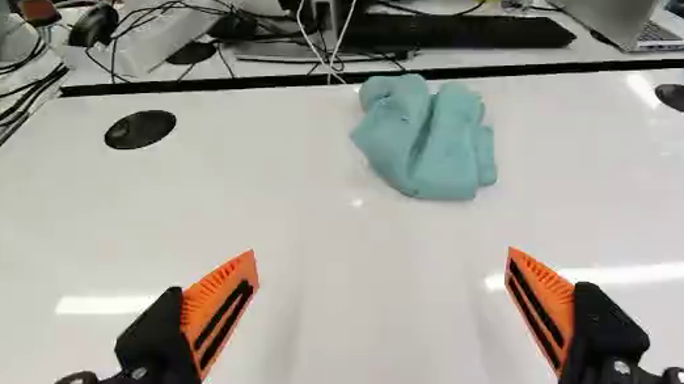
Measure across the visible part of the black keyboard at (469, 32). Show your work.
True span ≈ 42.4 cm
Endpoints: (346, 32), (570, 32)
Apparent span = 570 - 346 = 224 px
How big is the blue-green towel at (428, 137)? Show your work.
True span ≈ 18.8 cm
Endpoints: (351, 137), (493, 137)
Apparent span = 493 - 351 = 142 px
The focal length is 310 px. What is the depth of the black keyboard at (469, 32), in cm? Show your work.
Distance from the camera = focal length × true span / apparent span = 310 × 42.4 / 224 = 58.7 cm
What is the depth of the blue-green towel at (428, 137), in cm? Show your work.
Distance from the camera = focal length × true span / apparent span = 310 × 18.8 / 142 = 41.0 cm
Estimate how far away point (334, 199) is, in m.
0.352
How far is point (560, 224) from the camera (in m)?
0.330
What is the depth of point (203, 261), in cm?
29.4
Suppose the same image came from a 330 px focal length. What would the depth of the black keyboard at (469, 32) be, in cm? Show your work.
Distance from the camera = focal length × true span / apparent span = 330 × 42.4 / 224 = 62.5 cm
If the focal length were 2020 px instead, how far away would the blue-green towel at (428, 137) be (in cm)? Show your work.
Distance from the camera = focal length × true span / apparent span = 2020 × 18.8 / 142 = 267.4 cm
